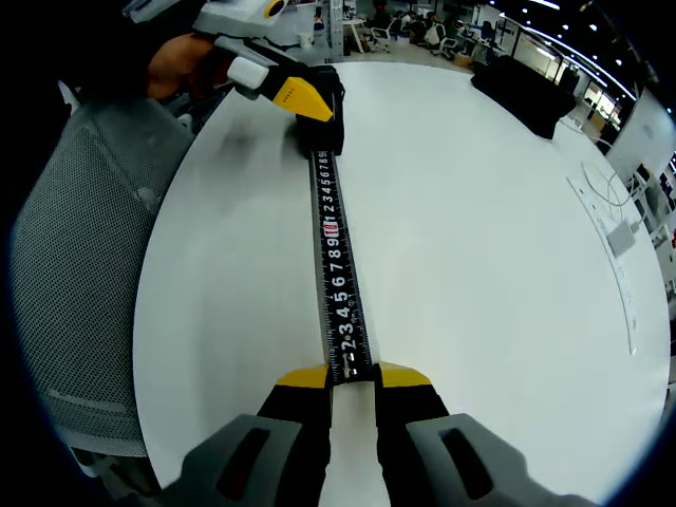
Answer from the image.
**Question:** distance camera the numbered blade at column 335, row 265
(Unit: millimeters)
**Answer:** Approximately 138 mm.

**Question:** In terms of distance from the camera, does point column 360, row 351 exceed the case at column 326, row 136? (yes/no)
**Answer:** no

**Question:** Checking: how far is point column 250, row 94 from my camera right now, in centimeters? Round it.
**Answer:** I'd say 15 cm.

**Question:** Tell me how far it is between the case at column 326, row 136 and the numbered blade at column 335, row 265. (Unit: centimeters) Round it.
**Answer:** Around 12 cm, point to point.

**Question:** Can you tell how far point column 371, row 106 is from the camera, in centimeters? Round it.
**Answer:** Around 26 cm.

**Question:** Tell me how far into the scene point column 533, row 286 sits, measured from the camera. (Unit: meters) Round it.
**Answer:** I'd estimate 0.14 m.

